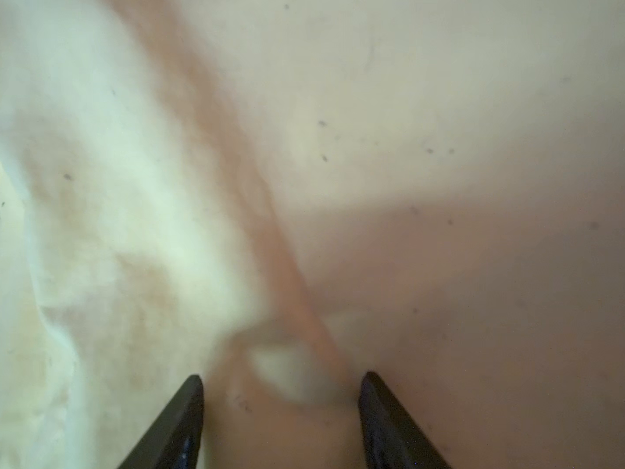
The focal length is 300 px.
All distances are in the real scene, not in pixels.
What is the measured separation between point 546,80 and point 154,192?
0.429ft

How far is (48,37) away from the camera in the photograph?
3.76 inches

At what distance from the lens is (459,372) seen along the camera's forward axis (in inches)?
3.90

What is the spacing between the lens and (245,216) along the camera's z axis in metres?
0.10

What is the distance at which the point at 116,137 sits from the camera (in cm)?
9.4

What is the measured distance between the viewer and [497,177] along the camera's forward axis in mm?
101

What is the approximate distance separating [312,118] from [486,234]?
0.07 m

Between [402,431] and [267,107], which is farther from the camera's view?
[267,107]

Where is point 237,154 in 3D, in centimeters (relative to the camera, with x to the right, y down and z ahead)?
(-2.6, -2.6, 9.8)

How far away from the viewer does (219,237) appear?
9.4cm

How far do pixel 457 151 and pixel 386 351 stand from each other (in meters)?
0.07

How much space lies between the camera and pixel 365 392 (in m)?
0.09

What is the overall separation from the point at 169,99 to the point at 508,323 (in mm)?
126

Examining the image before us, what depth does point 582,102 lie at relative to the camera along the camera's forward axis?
0.323 ft

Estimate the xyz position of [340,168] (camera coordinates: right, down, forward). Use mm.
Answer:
(9, -21, 103)

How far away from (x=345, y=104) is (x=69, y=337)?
0.12 metres

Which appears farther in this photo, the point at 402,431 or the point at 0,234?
the point at 0,234

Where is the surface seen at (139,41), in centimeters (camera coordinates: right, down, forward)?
(-5.9, -6.2, 9.2)

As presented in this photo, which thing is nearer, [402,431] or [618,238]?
[402,431]

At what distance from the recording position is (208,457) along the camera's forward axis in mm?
92

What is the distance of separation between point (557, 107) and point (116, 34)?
14.5 centimetres
